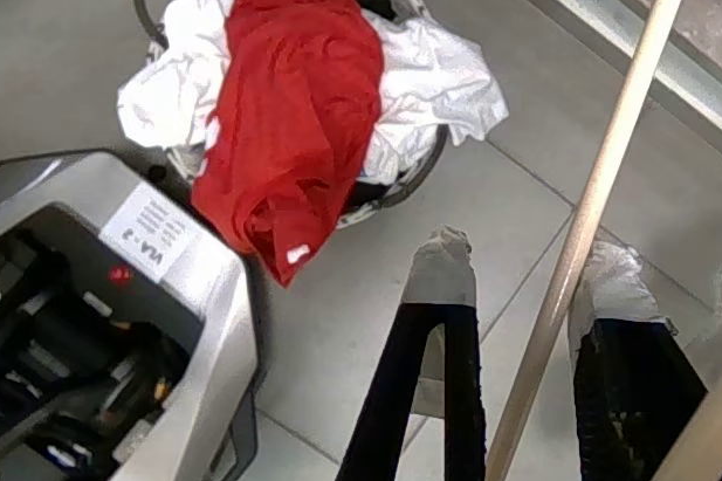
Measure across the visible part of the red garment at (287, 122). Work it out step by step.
True span ≈ 19.4 cm
Opposite edges: (217, 108), (368, 138)
Span in the image = √((368 - 217)² + (138 - 108)²) = 154 px
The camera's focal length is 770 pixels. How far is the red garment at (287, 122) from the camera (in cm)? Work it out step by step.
Distance from the camera = focal length · true span / span in the image = 770 · 19.4 / 154 = 97.0 cm
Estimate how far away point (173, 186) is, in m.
1.166
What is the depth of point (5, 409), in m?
1.112
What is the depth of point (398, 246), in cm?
136.9
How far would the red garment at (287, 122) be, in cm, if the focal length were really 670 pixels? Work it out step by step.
Distance from the camera = focal length · true span / span in the image = 670 · 19.4 / 154 = 84.4 cm
